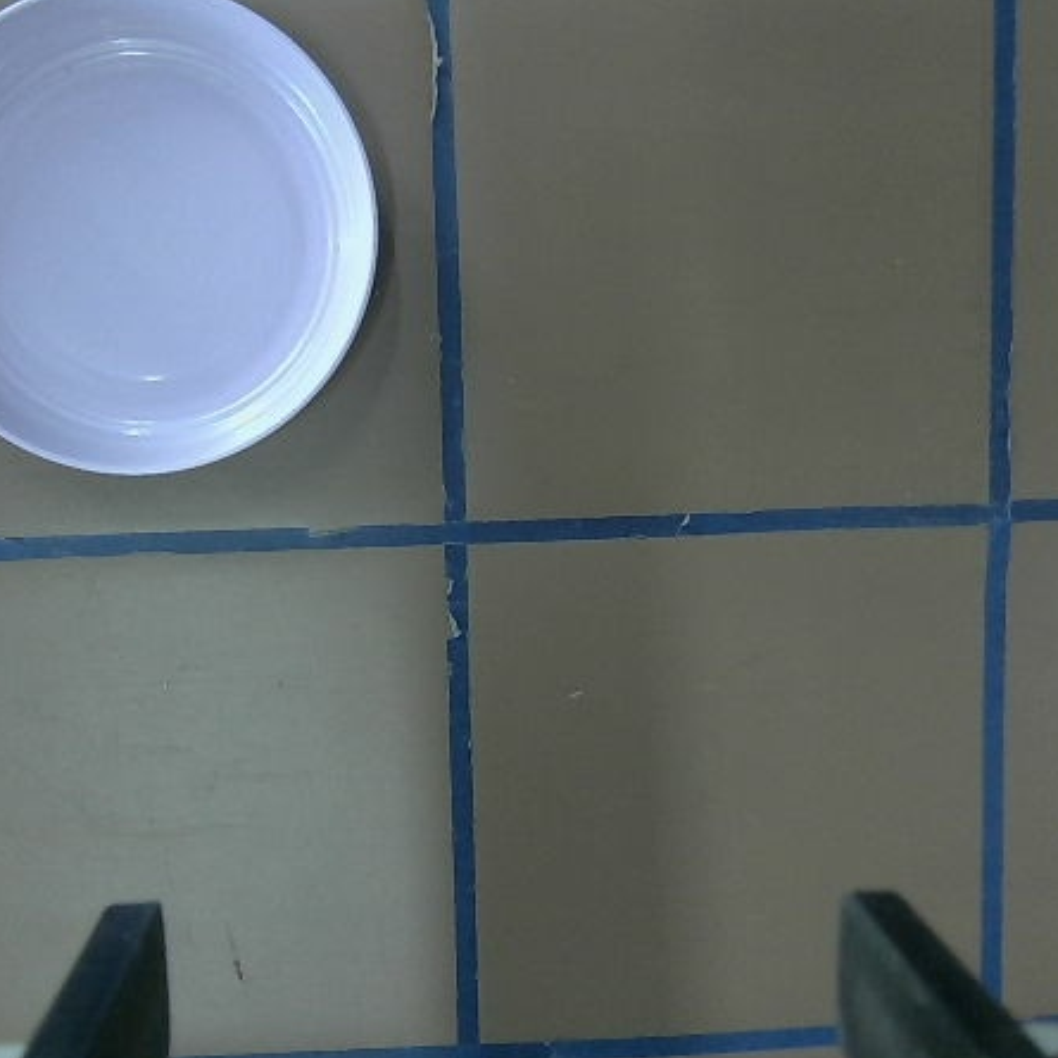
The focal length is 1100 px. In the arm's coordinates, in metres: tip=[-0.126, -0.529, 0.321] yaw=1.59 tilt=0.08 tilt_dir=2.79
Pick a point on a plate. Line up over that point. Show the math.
Plate: at (131, 215)
Spot straight below the gripper: (424, 628)
Offset right in the picture ≈ -0.122 m
Offset up in the picture ≈ 0.182 m
Picture right, in the arm's axes = (cos(yaw), sin(yaw)) = (cos(1.59), sin(1.59)) = (-0.019, 1.000)
Picture up, in the arm's axes = (-sin(yaw), cos(yaw)) = (-1.000, -0.019)
Move = offset right * picture right + offset up * picture up = -0.122 * (-0.019, 1.000) + 0.182 * (-1.000, -0.019) = (-0.180, -0.125) m
New position = tip + move = (-0.126, -0.529) + (-0.180, -0.125) = (-0.306, -0.654) m
Length of the move = sqrt((-0.180)^2 + (-0.125)^2) = 0.219 m
Lined up before the move (within 0.02 m)? 0.219 >= 0.02, so no
